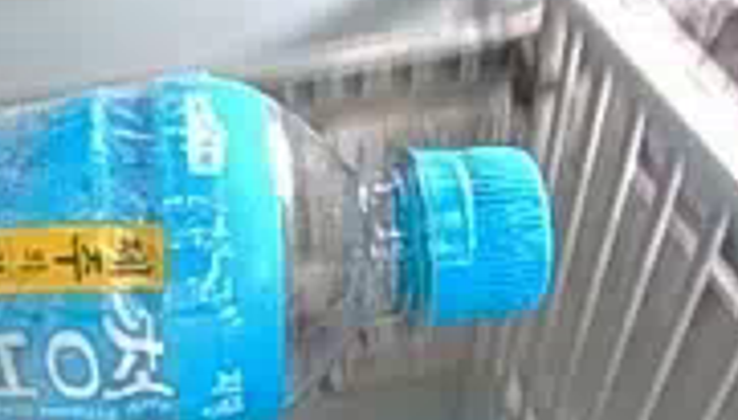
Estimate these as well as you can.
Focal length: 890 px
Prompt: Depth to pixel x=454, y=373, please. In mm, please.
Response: 366 mm

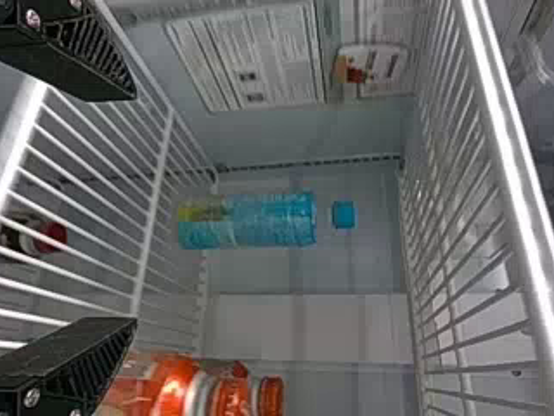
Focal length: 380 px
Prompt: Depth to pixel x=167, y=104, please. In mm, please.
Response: 424 mm

